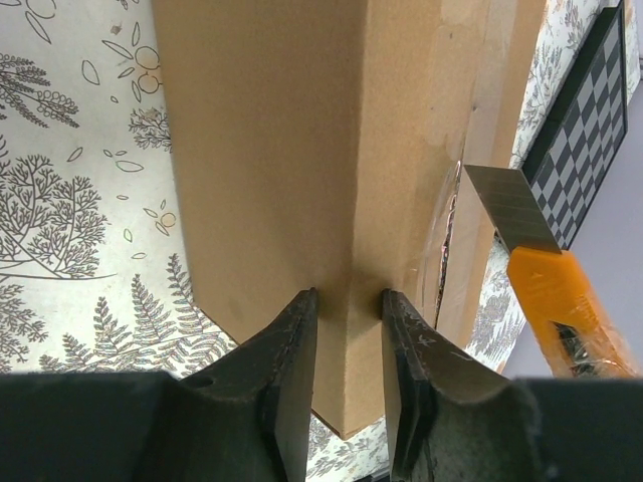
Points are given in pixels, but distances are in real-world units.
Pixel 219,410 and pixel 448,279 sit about 13.9cm from each other.
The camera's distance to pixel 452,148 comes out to 13.6cm.
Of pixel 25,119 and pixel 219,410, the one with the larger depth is pixel 25,119.
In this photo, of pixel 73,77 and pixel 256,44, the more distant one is pixel 73,77.
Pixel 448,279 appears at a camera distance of 17.0cm.
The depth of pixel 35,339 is 19.5cm.
